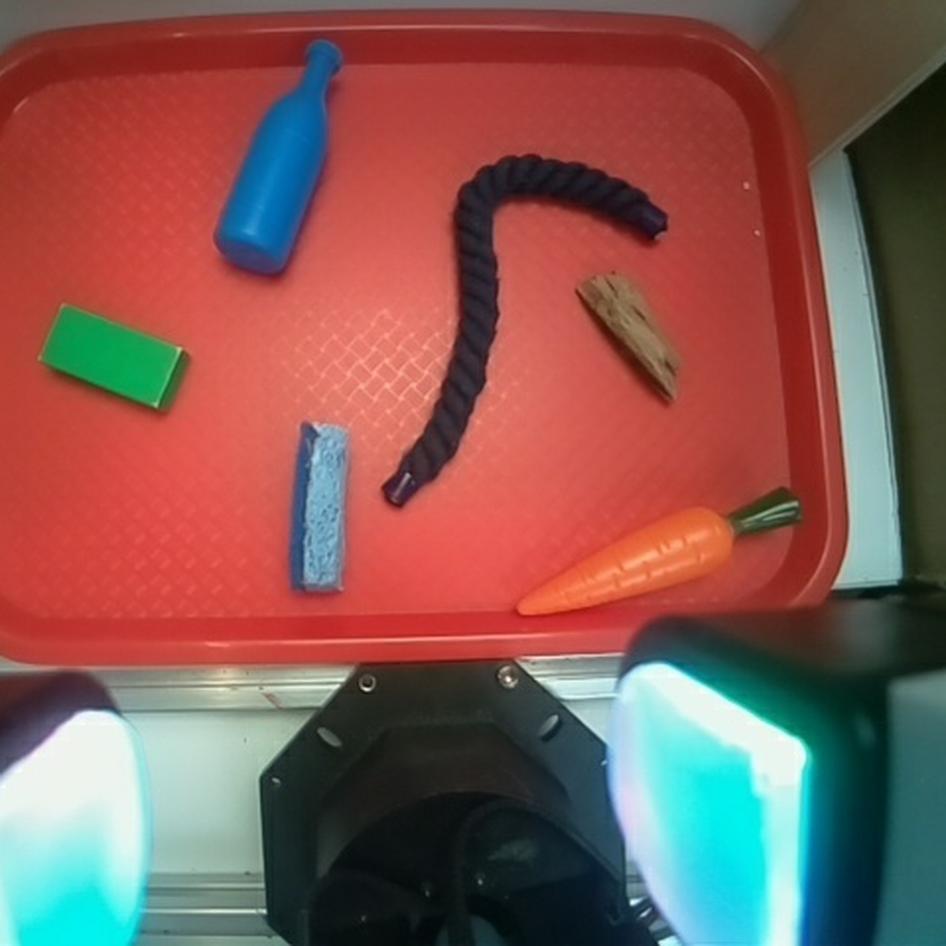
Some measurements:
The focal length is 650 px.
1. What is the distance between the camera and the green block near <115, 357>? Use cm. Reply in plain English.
The depth of the green block near <115, 357> is 28.9 cm.
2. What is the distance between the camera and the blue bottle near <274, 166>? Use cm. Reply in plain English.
The depth of the blue bottle near <274, 166> is 27.7 cm.
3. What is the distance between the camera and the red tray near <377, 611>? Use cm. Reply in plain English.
The depth of the red tray near <377, 611> is 29.2 cm.
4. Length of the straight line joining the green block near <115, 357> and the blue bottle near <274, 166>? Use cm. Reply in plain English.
The estimated distance from the blue bottle near <274, 166> to the green block near <115, 357> is 11.0 cm.
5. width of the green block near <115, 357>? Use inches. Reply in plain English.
The estimated width of the green block near <115, 357> is 1.2 in.
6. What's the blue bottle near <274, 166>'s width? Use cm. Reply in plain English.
The blue bottle near <274, 166> is approximately 3.2 cm in width.
